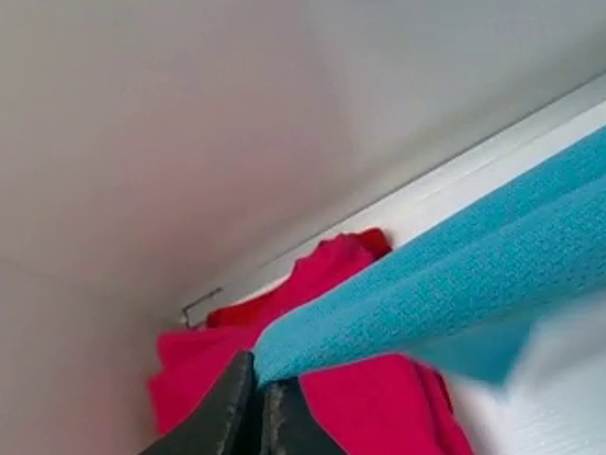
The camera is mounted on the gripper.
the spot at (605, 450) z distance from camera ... 48 centimetres
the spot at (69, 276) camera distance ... 61 centimetres
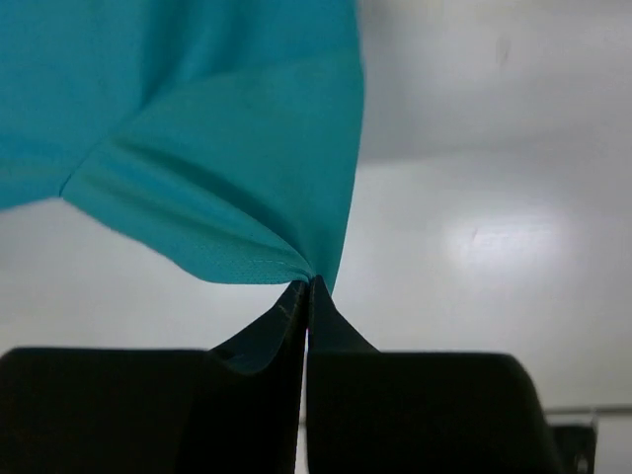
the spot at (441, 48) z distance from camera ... 28 centimetres
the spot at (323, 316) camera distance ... 10 centimetres
